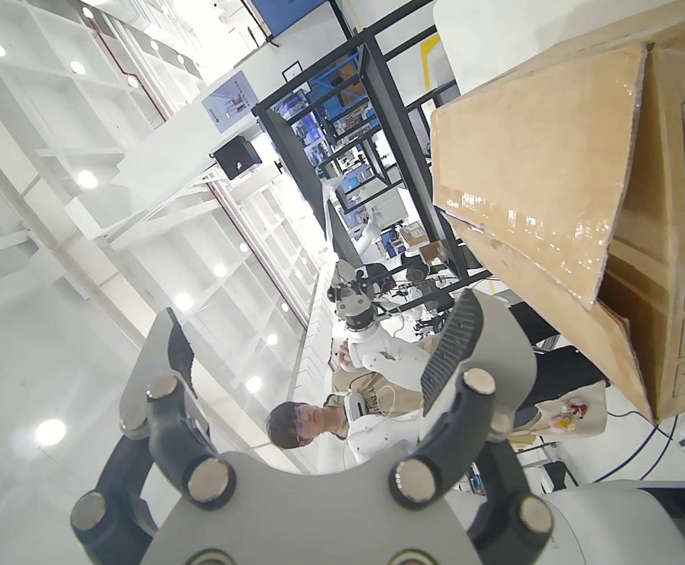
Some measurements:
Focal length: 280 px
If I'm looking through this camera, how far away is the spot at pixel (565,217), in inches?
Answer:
Depth: 6 in.
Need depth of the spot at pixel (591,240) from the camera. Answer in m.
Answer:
Maybe 0.14 m.
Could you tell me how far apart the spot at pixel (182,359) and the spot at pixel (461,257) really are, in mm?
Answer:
Somewhere around 946 mm.
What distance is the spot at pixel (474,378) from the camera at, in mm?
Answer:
76 mm from the camera.
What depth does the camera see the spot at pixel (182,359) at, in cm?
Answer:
I'd say 9 cm.
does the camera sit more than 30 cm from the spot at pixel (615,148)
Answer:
no
